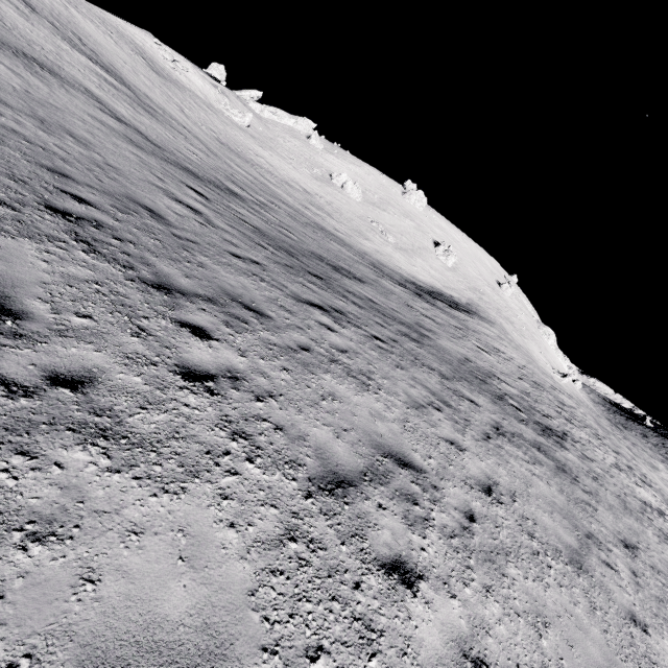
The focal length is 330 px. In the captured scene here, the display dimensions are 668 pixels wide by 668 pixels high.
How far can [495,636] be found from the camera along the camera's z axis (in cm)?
379

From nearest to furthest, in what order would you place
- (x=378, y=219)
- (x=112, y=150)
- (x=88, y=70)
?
(x=112, y=150) → (x=88, y=70) → (x=378, y=219)

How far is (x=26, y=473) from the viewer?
2.38 m

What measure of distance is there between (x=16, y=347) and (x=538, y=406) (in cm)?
2006

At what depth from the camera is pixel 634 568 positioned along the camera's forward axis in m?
7.97

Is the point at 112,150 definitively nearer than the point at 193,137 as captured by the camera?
Yes

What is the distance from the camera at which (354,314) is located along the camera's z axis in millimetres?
11422

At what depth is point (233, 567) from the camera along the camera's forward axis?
8.89ft

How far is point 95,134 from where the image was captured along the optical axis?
11.3 m

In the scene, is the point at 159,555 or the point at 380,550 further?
the point at 380,550

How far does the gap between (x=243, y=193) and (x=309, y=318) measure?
15222 mm

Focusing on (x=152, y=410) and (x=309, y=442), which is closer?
(x=152, y=410)

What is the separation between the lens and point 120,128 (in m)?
14.1

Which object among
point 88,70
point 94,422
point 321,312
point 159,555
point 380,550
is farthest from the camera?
point 88,70

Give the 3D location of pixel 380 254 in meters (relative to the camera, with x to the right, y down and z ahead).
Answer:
(6.74, -11.58, 48.44)

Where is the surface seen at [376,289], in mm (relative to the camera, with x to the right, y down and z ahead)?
(2442, -2563, 19297)

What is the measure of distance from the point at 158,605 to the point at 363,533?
2.23 metres

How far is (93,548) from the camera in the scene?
2268 millimetres

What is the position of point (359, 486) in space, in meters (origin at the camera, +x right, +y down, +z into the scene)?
(0.34, 2.01, 4.39)

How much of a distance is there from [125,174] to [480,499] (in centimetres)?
1220

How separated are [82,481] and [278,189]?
1619 inches

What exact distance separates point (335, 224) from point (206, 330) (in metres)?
42.1

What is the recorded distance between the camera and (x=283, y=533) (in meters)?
3.21
